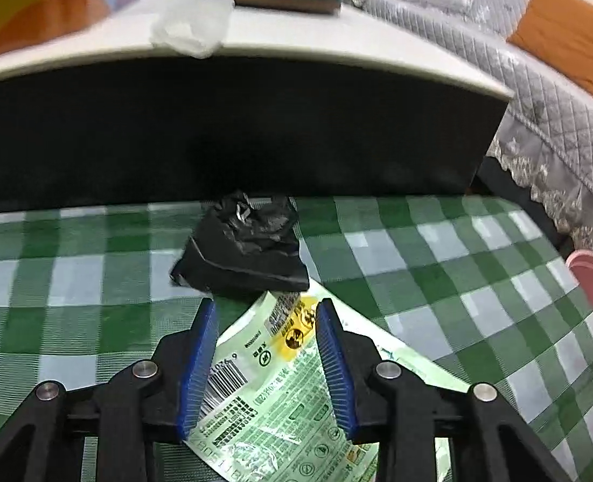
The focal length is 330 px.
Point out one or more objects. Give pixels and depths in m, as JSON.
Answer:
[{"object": "pale green wrapper", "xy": [284, 406], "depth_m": 0.125}, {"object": "crumpled black bag", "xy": [244, 245], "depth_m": 0.163}]

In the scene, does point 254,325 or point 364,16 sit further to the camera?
point 364,16

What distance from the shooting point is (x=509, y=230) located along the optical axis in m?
0.244

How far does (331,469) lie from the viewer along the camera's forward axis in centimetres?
11.0

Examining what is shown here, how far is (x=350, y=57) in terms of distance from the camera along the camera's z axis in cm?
15.1

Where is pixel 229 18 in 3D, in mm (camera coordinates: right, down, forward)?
(-42, -147, 181)

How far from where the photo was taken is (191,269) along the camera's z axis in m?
0.157

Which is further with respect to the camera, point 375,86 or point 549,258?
point 549,258

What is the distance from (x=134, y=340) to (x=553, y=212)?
2.657 feet

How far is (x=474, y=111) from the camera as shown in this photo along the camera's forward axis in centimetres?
19.4

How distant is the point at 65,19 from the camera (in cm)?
12.6

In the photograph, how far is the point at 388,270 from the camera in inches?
7.57

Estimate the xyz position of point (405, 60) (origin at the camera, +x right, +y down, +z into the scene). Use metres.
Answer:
(0.067, -0.106, 0.169)

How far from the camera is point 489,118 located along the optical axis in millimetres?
202

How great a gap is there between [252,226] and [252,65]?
0.269ft

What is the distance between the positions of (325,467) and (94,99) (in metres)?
0.196

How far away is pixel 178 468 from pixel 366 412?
0.272ft
